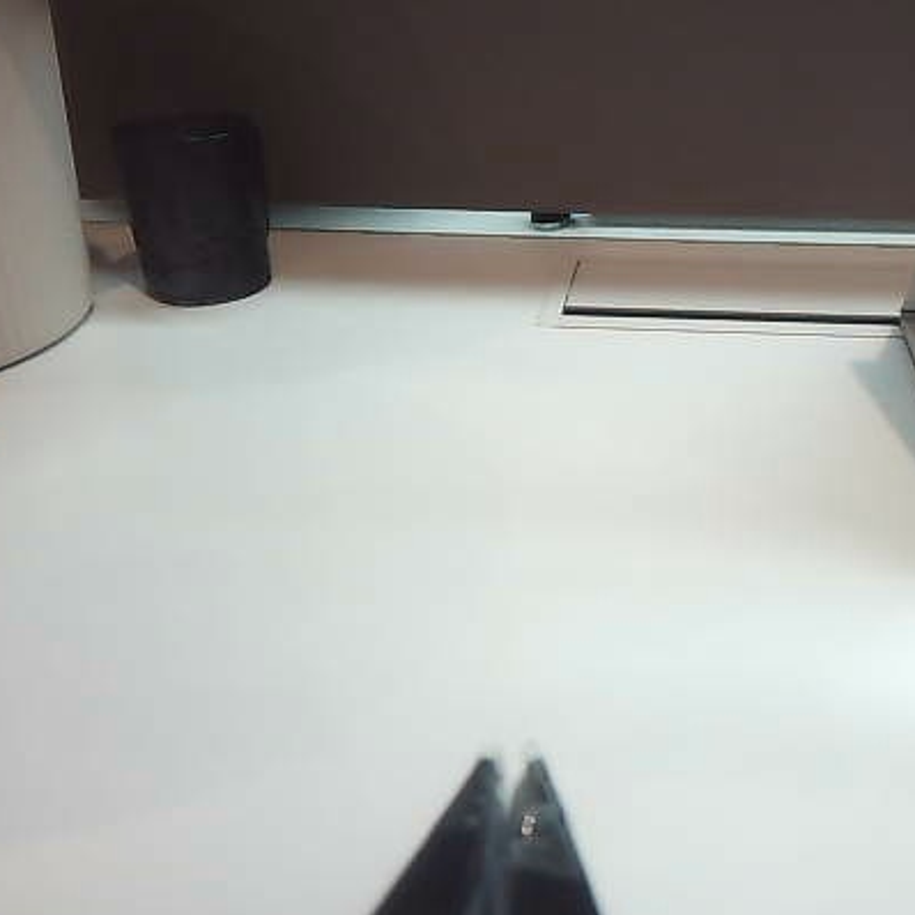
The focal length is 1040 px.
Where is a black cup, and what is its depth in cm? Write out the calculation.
Position in the image: (189, 166)
Edge pixels: (184, 115), (207, 302)
Apparent size = √((207 - 184)² + (302 - 115)²) = 188 px
Actual size ≈ 11.1 cm
Distance from the camera = focal length × actual size / apparent size = 1040 × 11.1 / 188 = 61.4 cm
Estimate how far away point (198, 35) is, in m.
0.685
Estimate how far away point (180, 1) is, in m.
0.673
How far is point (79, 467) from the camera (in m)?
0.457
